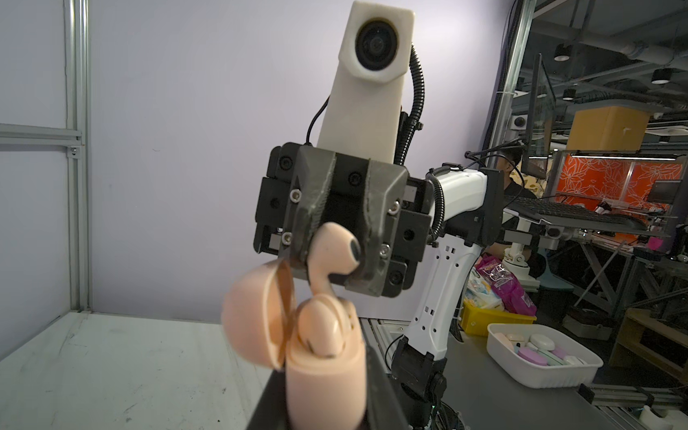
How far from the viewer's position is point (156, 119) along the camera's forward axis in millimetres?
629

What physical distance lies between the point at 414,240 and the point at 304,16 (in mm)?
663

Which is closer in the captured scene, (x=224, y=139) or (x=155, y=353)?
(x=155, y=353)

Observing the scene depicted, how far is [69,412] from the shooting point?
16.57 inches

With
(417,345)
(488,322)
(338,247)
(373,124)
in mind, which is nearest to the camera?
(338,247)

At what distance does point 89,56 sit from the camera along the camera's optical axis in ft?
1.884

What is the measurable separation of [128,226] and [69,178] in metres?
0.155

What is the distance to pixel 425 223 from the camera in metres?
0.172

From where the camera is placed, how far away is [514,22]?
2.318 ft

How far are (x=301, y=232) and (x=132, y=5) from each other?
2.601 ft

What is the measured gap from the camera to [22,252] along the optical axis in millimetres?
514

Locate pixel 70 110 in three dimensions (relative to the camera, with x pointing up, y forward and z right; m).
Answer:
(0.218, 0.571, -0.609)

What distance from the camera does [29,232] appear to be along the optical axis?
20.59 inches

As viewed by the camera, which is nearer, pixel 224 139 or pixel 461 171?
pixel 461 171

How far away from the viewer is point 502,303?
85.3 centimetres

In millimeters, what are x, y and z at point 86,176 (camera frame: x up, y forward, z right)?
(88, 623, -620)

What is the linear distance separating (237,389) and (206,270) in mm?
319

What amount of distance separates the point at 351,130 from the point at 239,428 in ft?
1.676

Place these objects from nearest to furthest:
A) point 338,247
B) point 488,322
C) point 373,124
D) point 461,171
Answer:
point 338,247 → point 373,124 → point 461,171 → point 488,322

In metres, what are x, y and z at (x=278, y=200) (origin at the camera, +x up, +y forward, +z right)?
(0.009, 0.167, -0.041)

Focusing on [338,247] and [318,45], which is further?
[318,45]

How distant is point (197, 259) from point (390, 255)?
2.333 feet

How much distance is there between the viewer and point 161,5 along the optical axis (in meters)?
0.578
